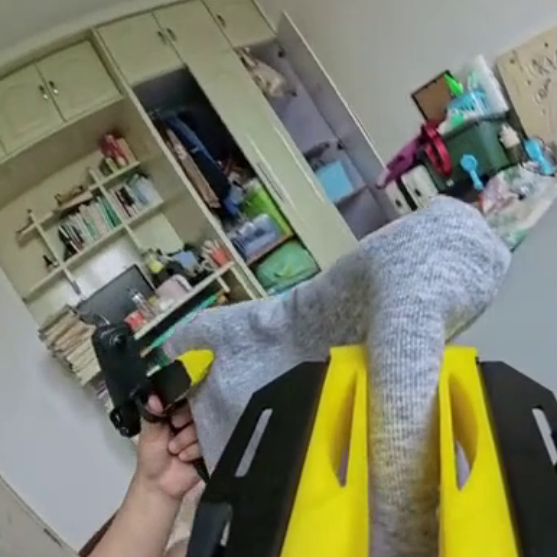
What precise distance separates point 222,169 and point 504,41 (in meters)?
2.230

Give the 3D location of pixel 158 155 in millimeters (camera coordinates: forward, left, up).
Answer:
(3225, 974, 974)

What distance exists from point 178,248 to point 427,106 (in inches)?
91.00

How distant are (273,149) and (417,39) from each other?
1397 millimetres

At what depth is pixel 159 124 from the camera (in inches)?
128.34

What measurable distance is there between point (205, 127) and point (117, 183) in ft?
2.900

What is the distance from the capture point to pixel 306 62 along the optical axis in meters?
3.526

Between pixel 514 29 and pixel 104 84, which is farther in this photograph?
pixel 104 84

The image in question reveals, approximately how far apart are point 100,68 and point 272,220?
6.351ft

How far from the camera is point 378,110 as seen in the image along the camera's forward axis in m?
3.210

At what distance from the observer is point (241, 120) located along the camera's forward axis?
331.0cm

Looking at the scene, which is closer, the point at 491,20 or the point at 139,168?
the point at 491,20

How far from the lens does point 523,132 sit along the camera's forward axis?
2.270m

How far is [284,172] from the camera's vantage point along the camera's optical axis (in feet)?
11.048

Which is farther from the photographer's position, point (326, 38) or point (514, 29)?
point (326, 38)

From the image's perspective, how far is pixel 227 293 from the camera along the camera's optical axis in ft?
10.733

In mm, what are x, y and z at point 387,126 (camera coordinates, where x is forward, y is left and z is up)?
(3210, -827, 1270)

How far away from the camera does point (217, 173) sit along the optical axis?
10.627ft

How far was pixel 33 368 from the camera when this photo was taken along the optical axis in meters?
3.042

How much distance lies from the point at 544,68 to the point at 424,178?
1091 mm

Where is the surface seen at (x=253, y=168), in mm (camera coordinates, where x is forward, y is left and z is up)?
(3257, 220, 864)
